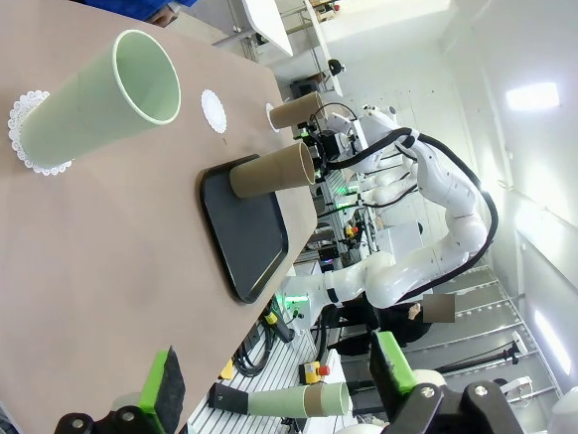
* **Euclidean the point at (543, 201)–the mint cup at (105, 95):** 383.0 cm
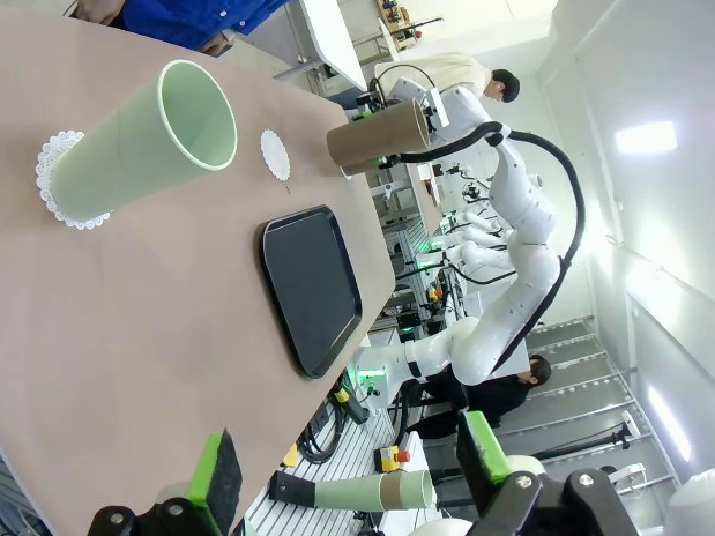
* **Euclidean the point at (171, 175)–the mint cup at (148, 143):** 3.2 cm
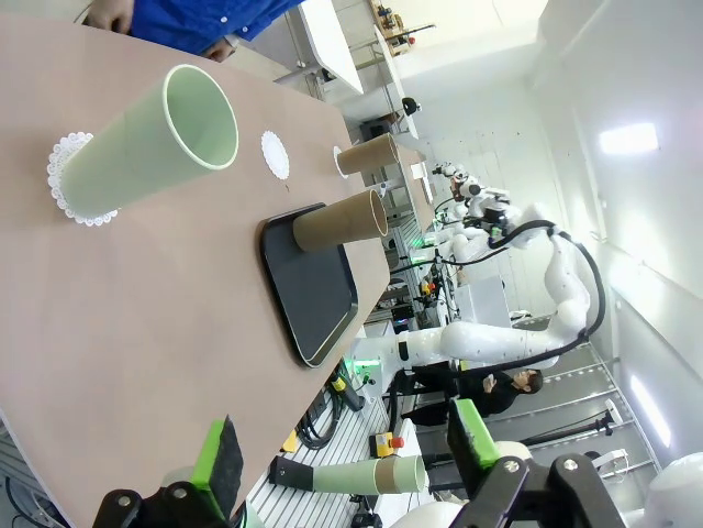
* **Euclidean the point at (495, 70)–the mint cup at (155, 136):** 489.6 cm
